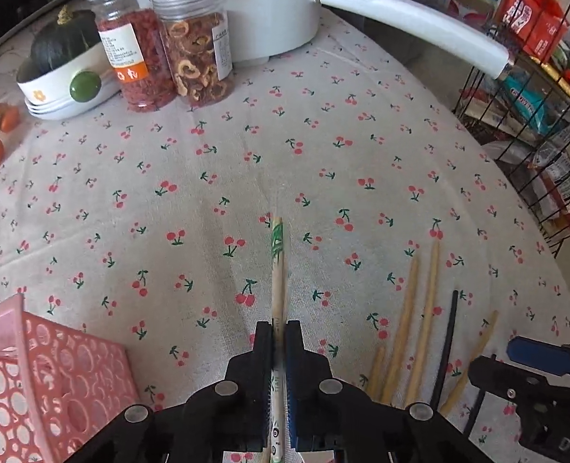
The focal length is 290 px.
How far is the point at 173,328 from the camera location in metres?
0.169

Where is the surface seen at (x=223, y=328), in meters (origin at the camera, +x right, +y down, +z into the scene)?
(-0.038, 0.060, 0.171)

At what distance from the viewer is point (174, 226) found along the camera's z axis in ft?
0.664

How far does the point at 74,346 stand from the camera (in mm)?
105

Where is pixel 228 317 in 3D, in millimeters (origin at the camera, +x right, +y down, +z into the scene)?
(-36, 54, 175)

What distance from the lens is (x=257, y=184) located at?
221mm

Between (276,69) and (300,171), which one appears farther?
(276,69)

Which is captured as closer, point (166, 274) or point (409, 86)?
point (166, 274)

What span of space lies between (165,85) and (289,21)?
0.144m

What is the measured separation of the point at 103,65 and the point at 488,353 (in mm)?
415

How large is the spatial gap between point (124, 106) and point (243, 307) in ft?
0.834

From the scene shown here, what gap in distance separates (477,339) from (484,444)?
8.3cm

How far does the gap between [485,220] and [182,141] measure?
277mm

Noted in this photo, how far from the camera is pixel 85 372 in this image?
0.104 meters

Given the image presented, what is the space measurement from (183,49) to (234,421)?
256mm

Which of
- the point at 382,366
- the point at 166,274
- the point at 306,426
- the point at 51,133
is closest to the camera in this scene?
the point at 306,426

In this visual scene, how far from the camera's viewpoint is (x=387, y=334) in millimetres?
172

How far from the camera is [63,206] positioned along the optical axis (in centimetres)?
20.5

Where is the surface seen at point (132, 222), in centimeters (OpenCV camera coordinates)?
(-11.7, -0.9, 20.2)

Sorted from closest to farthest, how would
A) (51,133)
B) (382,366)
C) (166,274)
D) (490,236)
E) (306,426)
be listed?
(306,426), (382,366), (166,274), (490,236), (51,133)

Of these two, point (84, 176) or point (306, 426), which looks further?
point (84, 176)

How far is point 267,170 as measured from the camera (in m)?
0.227

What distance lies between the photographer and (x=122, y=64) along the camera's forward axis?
20.1 centimetres
